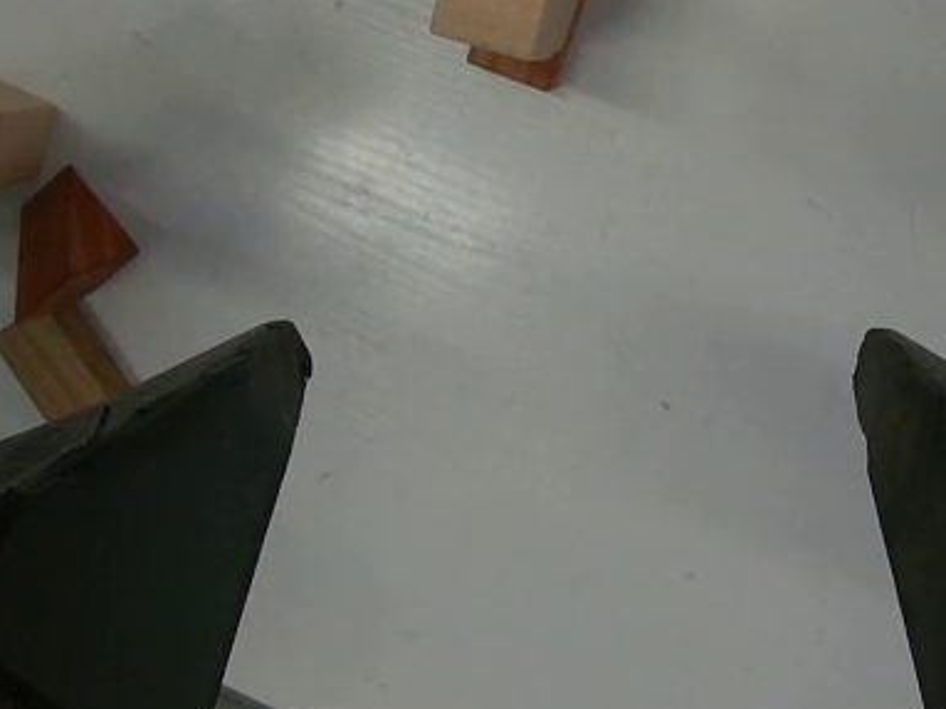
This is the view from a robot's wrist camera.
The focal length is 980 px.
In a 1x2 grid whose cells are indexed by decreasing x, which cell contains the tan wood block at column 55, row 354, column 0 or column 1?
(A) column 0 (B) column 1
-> B
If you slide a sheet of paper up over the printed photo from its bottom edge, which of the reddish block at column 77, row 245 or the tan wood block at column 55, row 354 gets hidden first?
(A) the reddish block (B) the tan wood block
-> B
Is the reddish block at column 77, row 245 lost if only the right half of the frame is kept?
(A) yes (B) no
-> A
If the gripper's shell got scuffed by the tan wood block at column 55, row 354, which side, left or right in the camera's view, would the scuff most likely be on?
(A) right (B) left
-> B
